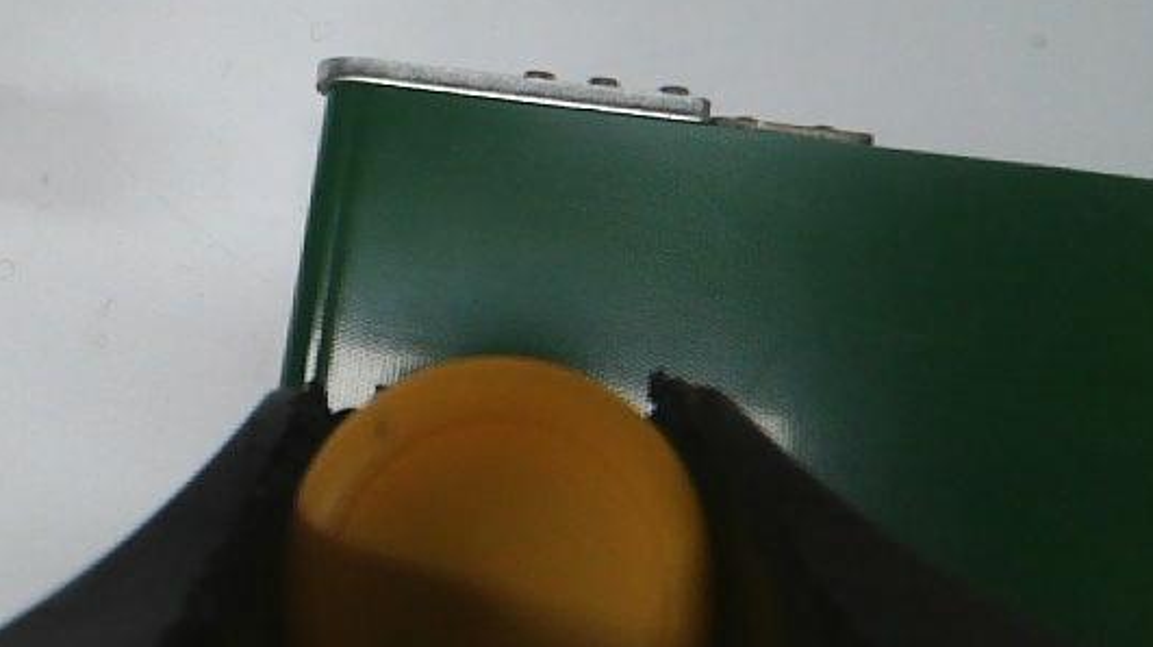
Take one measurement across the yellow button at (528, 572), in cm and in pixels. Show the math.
True size ≈ 3.9 cm
Edges: (289, 572), (711, 572)
Size in the image = 711 - 289 = 422 px
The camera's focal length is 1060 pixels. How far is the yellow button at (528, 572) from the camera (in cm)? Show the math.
Distance = focal length * true size / size in the image = 1060 * 3.9 / 422 = 9.8 cm
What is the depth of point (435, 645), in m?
0.10
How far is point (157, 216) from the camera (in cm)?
28.5
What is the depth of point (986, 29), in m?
0.29
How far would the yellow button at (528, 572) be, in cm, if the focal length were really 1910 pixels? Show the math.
Distance = focal length * true size / size in the image = 1910 * 3.9 / 422 = 17.7 cm
